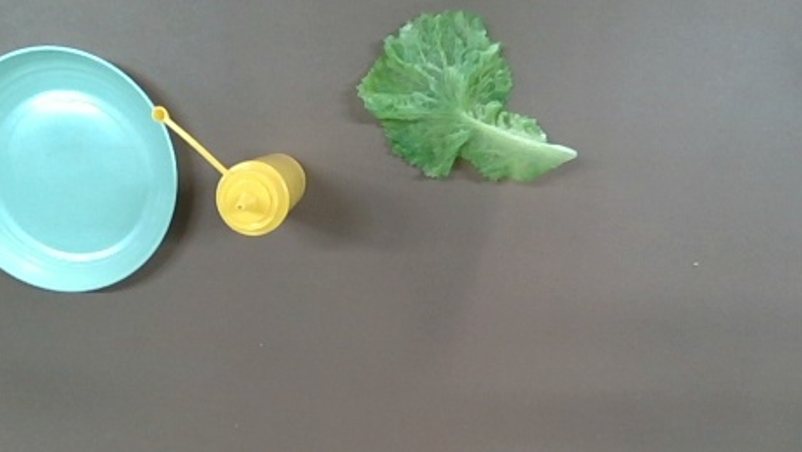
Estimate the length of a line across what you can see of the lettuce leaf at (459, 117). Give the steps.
Actual size ≈ 14.3 cm
Edges: (399, 31), (503, 179)
Apparent size = √((503 − 399)² + (179 − 31)²) = 181 px
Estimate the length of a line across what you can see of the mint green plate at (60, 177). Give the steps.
Actual size ≈ 19.8 cm
Edges: (60, 47), (60, 290)
Apparent size = 290 − 47 = 243 px
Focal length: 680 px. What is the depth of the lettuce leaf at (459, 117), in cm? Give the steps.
Depth = focal length × actual size / apparent size = 680 × 14.3 / 181 = 53.7 cm
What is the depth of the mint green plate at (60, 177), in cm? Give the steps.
Depth = focal length × actual size / apparent size = 680 × 19.8 / 243 = 55.4 cm
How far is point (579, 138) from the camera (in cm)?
54.8
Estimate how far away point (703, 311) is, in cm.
57.7
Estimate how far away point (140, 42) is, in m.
0.548
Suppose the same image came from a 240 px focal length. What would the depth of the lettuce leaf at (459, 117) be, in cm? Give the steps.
Depth = focal length × actual size / apparent size = 240 × 14.3 / 181 = 19.0 cm
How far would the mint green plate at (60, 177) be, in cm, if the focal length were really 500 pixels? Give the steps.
Depth = focal length × actual size / apparent size = 500 × 19.8 / 243 = 40.7 cm
